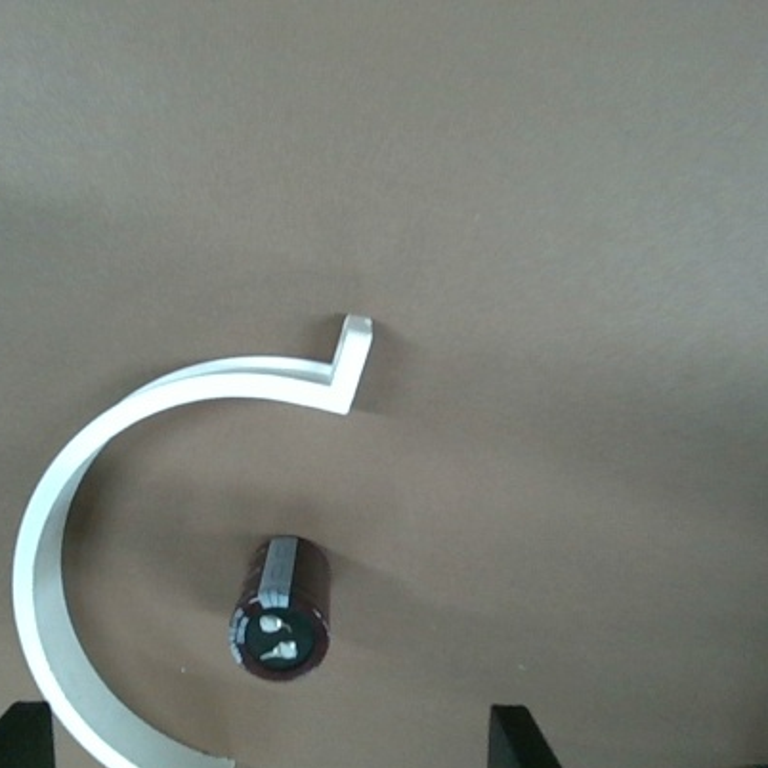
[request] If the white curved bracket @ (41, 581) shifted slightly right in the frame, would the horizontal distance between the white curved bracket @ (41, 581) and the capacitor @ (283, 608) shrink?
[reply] Yes
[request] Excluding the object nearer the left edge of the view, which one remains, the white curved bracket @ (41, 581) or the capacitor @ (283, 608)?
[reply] The capacitor
